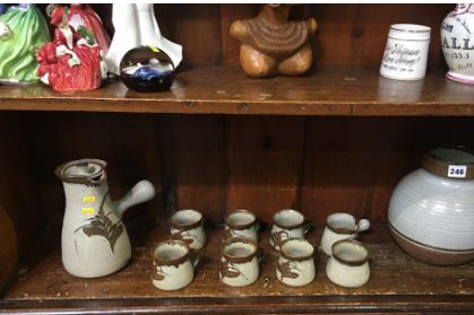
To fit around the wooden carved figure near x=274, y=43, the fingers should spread 0.5 feet.
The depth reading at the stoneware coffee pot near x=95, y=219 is 4.6 feet.
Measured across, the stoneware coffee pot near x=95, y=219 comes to 0.5 feet.
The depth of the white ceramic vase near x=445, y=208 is 4.7 feet.
